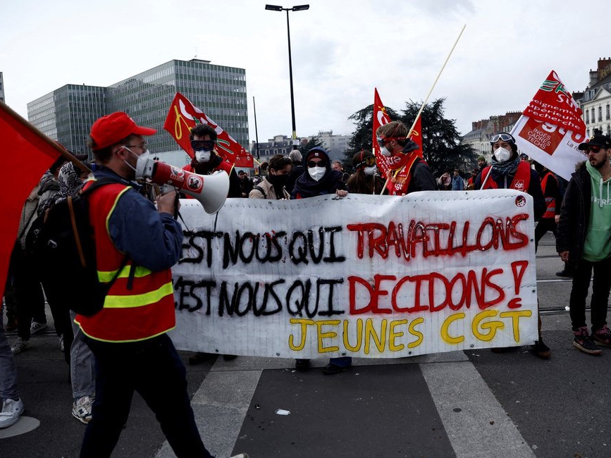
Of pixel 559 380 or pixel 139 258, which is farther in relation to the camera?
pixel 559 380

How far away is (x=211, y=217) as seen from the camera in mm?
4421

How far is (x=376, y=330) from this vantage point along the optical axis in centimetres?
421

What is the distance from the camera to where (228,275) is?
4.35 meters

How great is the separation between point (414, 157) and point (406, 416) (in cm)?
218

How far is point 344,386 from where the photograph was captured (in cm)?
403

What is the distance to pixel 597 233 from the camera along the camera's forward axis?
452 centimetres

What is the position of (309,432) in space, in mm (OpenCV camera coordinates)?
(27, 1267, 3324)

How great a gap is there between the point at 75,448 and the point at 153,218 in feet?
6.25

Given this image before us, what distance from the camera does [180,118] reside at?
796 cm

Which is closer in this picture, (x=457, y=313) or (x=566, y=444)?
(x=566, y=444)

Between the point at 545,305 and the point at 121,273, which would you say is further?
the point at 545,305

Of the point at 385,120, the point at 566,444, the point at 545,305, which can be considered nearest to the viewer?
the point at 566,444

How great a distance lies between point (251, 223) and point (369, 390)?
5.18 feet

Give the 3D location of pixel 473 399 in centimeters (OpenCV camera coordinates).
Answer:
(115, 118, 366)

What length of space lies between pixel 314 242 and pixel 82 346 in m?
1.85

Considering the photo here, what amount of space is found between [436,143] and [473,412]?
127ft

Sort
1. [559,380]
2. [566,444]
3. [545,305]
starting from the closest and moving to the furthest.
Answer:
[566,444] → [559,380] → [545,305]

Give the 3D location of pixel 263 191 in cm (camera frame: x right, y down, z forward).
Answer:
(-40, -36, 510)

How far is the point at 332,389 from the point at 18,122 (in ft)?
9.01

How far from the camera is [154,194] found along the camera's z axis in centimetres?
301

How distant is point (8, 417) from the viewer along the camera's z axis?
12.1 feet

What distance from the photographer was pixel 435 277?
13.9 feet
